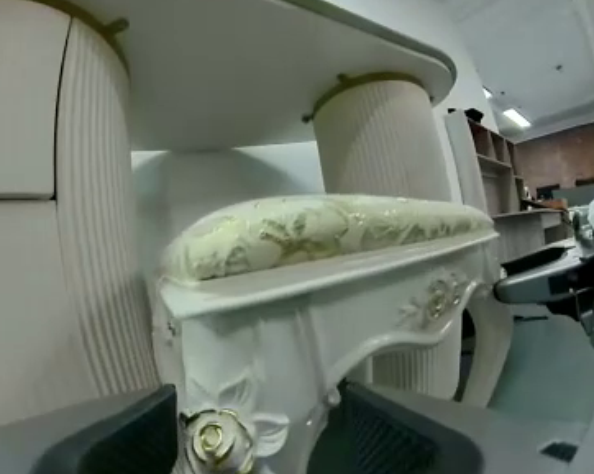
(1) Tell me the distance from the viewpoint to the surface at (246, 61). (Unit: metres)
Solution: Depth: 0.374 metres.
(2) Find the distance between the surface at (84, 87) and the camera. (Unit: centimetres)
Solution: Depth: 18.6 centimetres.
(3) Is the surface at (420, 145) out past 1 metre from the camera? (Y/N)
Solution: N
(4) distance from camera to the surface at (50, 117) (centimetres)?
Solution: Maybe 14.9 centimetres.
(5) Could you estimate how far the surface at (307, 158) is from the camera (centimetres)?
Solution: Looks like 86.4 centimetres.
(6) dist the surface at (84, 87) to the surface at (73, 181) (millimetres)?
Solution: approx 107 millimetres
